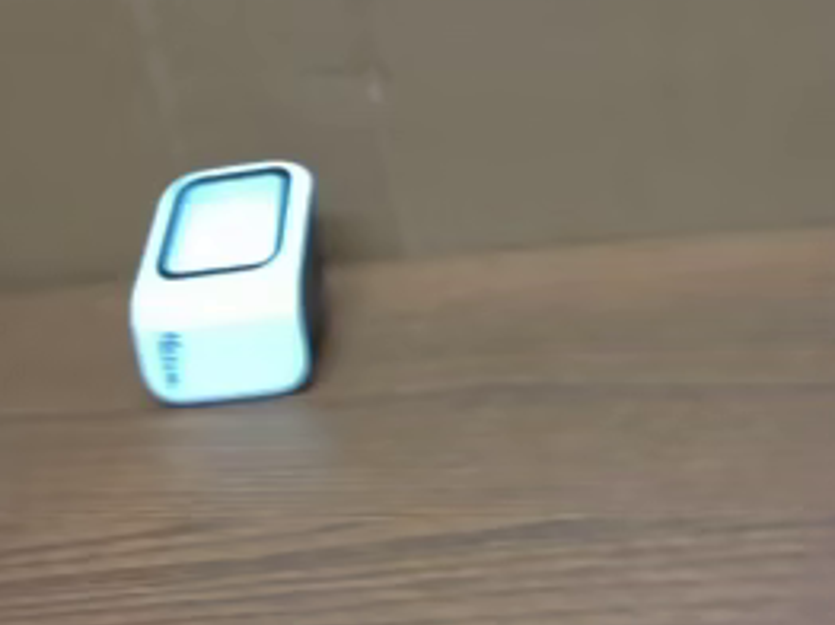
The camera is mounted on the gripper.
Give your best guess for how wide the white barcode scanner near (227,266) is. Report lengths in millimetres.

roughly 93 mm

